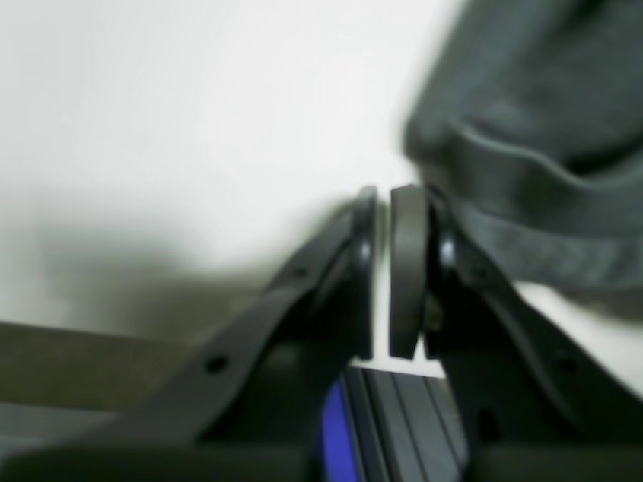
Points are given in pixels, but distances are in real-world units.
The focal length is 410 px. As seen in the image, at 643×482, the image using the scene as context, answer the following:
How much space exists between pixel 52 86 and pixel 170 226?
4.2 cm

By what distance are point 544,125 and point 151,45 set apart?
100 mm

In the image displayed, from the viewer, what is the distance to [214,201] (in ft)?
0.399

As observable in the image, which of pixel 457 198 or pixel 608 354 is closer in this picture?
pixel 457 198

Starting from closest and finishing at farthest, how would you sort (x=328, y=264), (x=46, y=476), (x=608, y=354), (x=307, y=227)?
1. (x=46, y=476)
2. (x=328, y=264)
3. (x=307, y=227)
4. (x=608, y=354)

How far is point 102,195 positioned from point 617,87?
14.1cm

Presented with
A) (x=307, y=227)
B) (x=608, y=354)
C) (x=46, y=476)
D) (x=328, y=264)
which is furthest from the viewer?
(x=608, y=354)

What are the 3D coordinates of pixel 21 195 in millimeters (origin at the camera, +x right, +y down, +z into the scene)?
(-74, -11, 118)

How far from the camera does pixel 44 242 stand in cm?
12.5

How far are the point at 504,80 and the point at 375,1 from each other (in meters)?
0.039

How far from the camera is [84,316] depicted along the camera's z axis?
140mm

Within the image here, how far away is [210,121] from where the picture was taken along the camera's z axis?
11.0 cm

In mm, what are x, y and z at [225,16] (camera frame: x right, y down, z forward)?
(-21, -50, 97)

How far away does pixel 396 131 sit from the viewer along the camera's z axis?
11.3 centimetres

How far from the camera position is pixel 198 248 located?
0.425 feet

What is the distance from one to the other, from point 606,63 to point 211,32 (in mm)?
100

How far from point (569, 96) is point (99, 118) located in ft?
0.393

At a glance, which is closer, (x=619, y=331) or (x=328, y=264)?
(x=328, y=264)

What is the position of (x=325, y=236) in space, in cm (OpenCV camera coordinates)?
(0.1, -0.1, 10.3)

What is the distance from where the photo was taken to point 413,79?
0.106m

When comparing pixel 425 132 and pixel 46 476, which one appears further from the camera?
pixel 425 132

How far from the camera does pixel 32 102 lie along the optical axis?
106 millimetres

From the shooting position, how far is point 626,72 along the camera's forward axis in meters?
0.099
